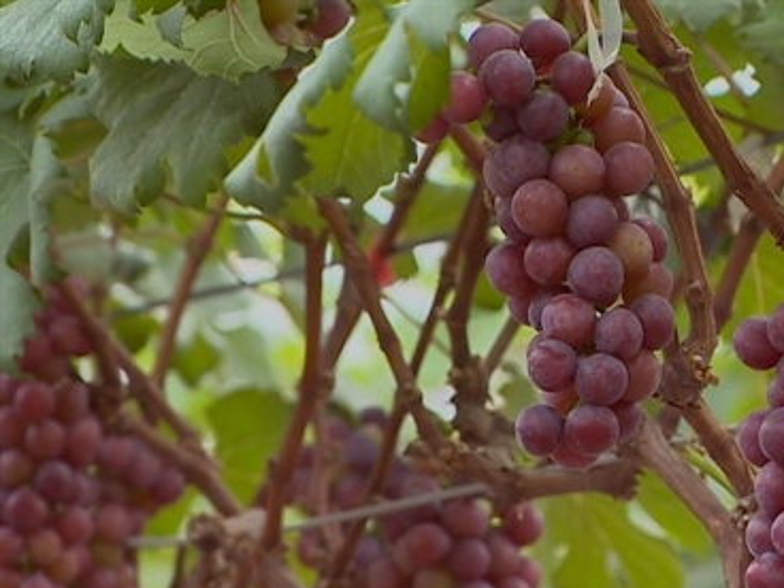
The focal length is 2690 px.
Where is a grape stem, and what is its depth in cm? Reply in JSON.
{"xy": [305, 395], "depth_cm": 139.1}
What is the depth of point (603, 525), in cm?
152.7
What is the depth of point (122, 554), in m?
1.478
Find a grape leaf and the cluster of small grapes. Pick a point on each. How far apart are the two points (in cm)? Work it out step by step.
Grape leaf: pixel (167, 128), depth: about 113.7 cm
Cluster of small grapes: pixel (569, 233), depth: about 98.5 cm
Difference in the image plane: about 18.5 cm
Depth difference = 113.7 - 98.5 = 15.2 cm
Total distance = sqrt(difference in the image plane^2 + depth difference^2) = sqrt(18.5^2 + 15.2^2) = 23.9 cm
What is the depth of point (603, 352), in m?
0.978
